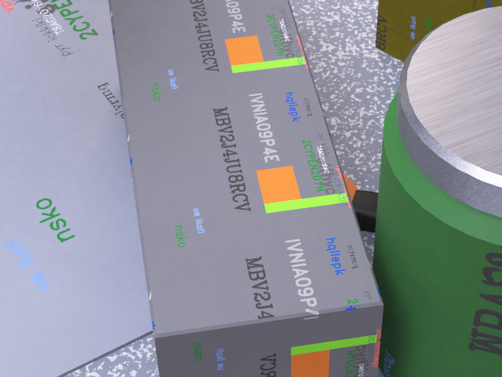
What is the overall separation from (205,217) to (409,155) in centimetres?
6.9

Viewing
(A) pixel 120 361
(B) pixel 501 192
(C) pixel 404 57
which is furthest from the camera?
(C) pixel 404 57

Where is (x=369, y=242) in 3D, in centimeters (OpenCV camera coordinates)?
(4.5, 2.0, 45.2)

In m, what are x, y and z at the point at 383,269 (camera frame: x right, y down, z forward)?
(0.042, 0.025, 0.371)

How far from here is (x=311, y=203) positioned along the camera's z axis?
14.52 inches

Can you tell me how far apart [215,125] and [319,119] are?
35 millimetres

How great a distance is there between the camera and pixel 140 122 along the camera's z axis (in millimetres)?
396

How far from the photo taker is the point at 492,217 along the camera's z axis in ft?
1.051

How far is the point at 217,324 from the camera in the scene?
0.337m

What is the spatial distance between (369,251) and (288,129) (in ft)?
0.256

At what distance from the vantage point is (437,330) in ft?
1.174

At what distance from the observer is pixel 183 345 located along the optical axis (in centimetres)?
34.0

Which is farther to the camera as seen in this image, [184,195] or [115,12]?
[115,12]

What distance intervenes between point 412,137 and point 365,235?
13.0cm

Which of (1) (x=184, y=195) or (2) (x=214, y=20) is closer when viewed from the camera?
(1) (x=184, y=195)

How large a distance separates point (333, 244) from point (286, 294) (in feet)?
0.079

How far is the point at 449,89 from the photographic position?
1.094ft

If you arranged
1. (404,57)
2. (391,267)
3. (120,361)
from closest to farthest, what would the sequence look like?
(391,267) → (120,361) → (404,57)

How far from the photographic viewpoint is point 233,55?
0.419 meters

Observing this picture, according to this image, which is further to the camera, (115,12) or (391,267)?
(115,12)

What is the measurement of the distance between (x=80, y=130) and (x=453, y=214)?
215 mm

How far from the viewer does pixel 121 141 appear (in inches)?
19.32

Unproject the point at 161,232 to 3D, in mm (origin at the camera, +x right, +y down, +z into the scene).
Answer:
(-27, 14, 362)
